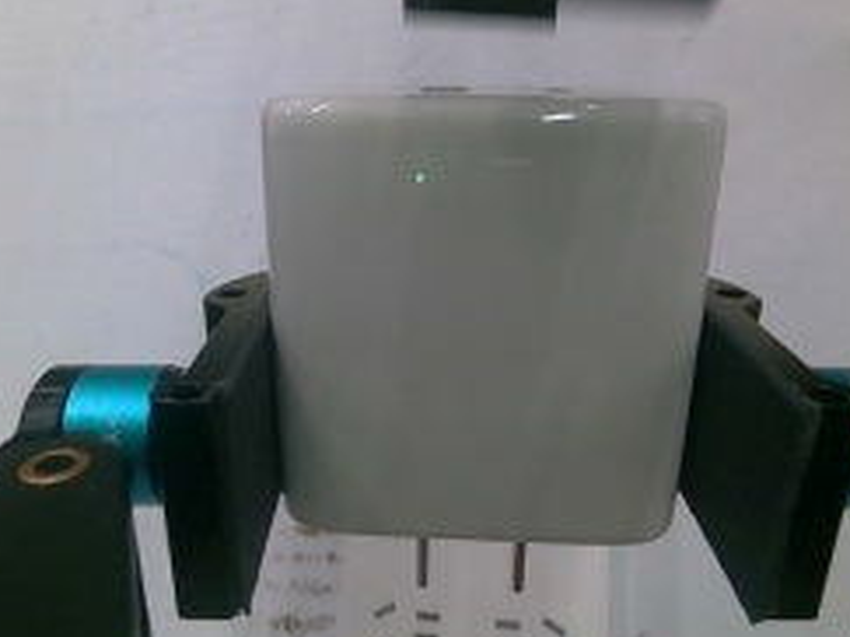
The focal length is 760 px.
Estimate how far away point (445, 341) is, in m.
0.09
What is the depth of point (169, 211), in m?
0.35
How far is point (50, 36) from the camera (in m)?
0.40
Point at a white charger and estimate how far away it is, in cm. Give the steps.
Position in the image: (491, 222)
Edges: (483, 536), (494, 95)
Apparent span = sqrt((494 - 483)^2 + (536 - 95)^2) = 441 px
Physical span ≈ 5.4 cm
Depth = focal length * physical span / apparent span = 760 * 5.4 / 441 = 9.3 cm
